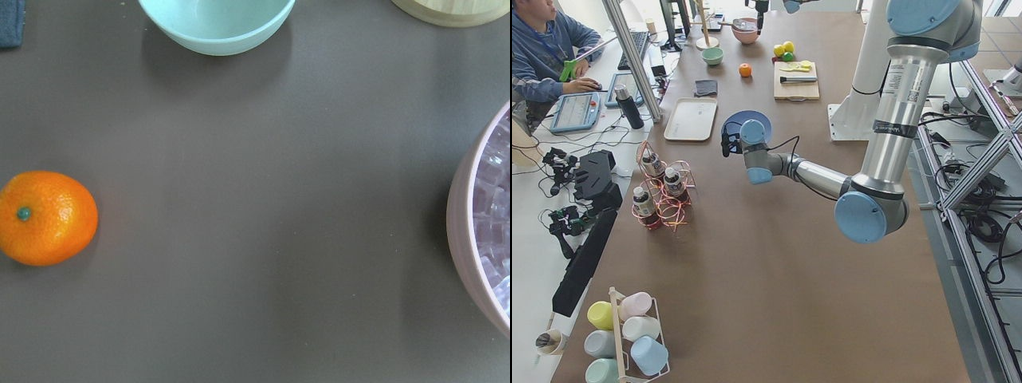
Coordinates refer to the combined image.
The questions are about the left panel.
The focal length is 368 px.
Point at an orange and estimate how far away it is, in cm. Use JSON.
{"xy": [48, 218], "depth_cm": 26.0}
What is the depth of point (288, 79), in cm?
32.9
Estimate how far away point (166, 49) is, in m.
0.339
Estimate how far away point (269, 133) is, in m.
0.321
